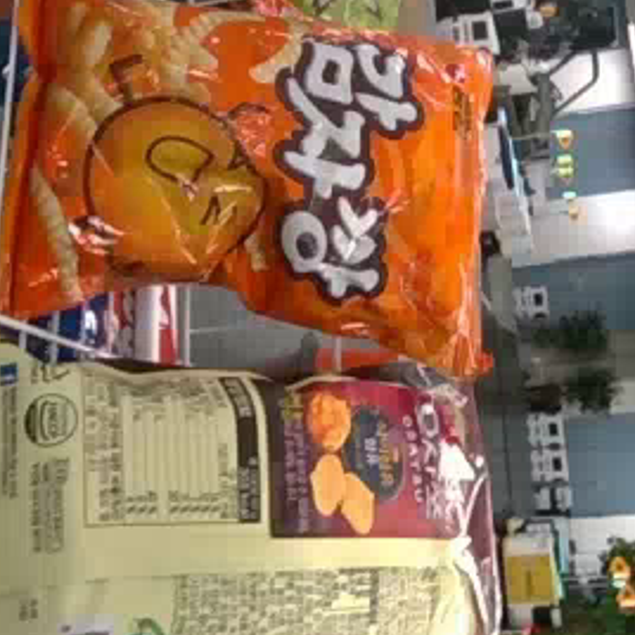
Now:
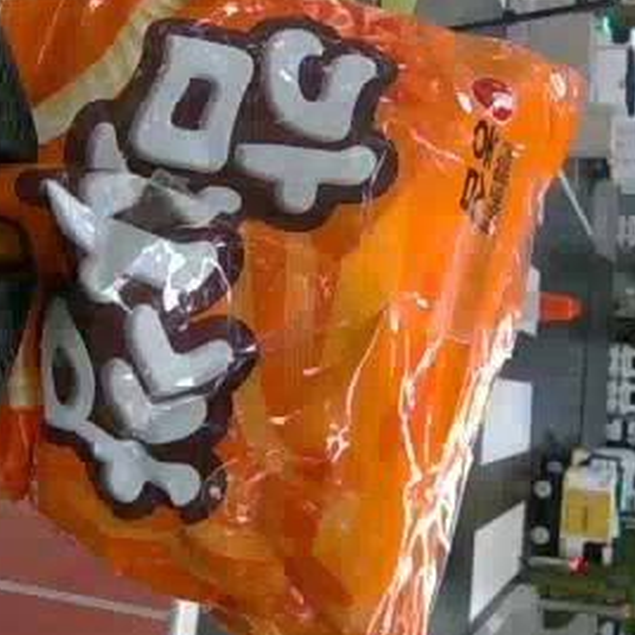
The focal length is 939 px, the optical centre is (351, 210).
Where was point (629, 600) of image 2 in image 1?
out of view
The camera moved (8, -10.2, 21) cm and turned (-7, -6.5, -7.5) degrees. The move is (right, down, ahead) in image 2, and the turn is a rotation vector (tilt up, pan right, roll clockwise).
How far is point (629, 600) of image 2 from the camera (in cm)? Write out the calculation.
Match in image 1: out of view, so can't triangulate
Depth ≈ 552.8 cm
